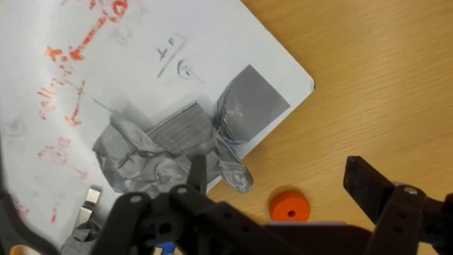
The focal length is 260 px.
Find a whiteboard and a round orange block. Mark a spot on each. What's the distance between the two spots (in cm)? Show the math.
Whiteboard: pixel (96, 54), depth ≈ 18.4 cm
Round orange block: pixel (290, 205), depth ≈ 23.2 cm
Offset across the image ≈ 19.2 cm
Depth offset = 23.2 − 18.4 = 4.8 cm
Straight-line distance = √(offset across the image² + depth offset²) = √(19.2² + 4.8²) = 19.8 cm
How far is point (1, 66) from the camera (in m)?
0.183
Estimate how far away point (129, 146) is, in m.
0.201
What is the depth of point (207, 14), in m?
0.181
